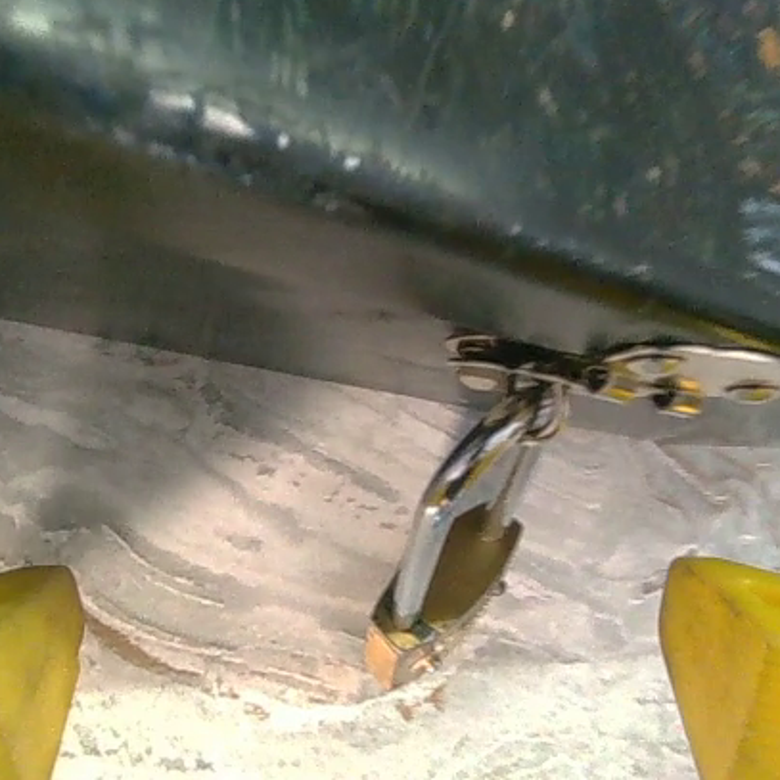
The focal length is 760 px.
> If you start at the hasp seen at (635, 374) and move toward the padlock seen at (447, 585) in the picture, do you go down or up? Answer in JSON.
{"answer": "down"}
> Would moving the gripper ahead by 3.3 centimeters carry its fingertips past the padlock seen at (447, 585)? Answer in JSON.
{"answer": true}
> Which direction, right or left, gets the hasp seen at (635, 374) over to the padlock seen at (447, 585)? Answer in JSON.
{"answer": "left"}
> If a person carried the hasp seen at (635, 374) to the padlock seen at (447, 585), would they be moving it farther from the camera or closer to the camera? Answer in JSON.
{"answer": "farther"}
